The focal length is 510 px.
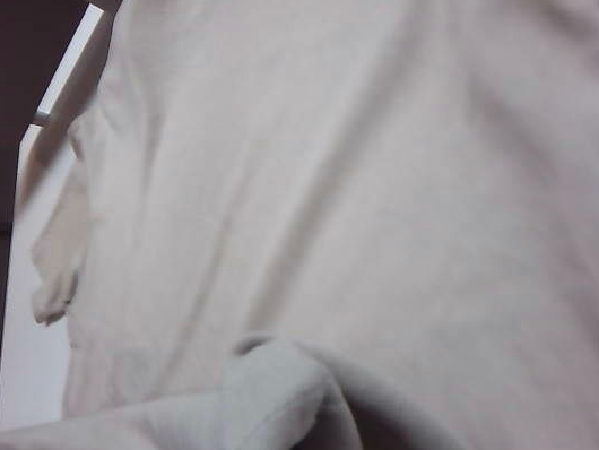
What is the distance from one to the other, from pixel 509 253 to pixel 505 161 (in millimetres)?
32

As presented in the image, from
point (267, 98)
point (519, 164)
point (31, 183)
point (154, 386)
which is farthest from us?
point (31, 183)

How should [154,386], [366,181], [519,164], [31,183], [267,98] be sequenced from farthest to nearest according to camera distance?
1. [31,183]
2. [154,386]
3. [267,98]
4. [366,181]
5. [519,164]

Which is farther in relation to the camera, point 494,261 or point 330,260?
point 330,260

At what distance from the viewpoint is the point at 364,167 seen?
0.754 feet

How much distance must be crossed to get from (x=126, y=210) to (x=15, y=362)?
43.6 cm

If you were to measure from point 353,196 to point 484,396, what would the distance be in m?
0.10

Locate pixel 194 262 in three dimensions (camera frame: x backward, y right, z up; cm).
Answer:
(-35.1, -7.1, -2.6)

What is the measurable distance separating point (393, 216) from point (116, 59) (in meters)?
0.38

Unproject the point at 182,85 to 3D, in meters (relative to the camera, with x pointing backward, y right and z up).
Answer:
(-0.410, -0.092, 0.109)

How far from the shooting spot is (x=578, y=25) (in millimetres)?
160

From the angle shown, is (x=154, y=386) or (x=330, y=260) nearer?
(x=330, y=260)

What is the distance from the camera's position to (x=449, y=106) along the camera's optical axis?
0.20 m

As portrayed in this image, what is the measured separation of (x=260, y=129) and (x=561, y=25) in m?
0.18

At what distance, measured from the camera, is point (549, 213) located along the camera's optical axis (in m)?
0.16

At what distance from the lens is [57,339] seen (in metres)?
0.60

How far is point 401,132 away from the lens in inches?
8.49

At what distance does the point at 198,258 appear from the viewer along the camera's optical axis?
347 millimetres

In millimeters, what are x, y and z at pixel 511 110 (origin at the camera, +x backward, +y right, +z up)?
(-173, 71, 39)

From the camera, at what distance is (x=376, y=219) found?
22.0cm

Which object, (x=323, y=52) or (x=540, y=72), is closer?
(x=540, y=72)

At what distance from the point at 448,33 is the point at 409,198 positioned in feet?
0.21

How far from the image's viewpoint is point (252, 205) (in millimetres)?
302
